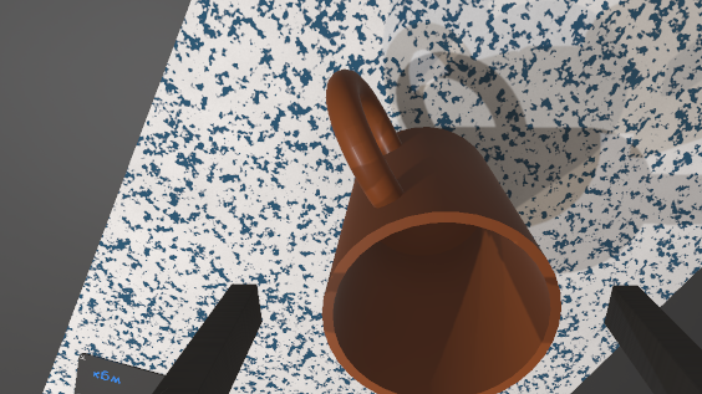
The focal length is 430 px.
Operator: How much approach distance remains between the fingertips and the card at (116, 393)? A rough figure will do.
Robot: 10 cm ahead.
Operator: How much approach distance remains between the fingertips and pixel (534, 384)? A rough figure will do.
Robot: 10 cm ahead.
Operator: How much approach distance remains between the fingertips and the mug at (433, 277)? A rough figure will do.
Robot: 7 cm ahead.
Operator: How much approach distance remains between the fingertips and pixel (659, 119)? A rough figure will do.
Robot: 10 cm ahead.
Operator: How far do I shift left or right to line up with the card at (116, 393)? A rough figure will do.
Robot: Estimate: 18 cm to the left.
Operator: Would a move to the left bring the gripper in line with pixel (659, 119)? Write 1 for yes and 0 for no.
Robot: 0
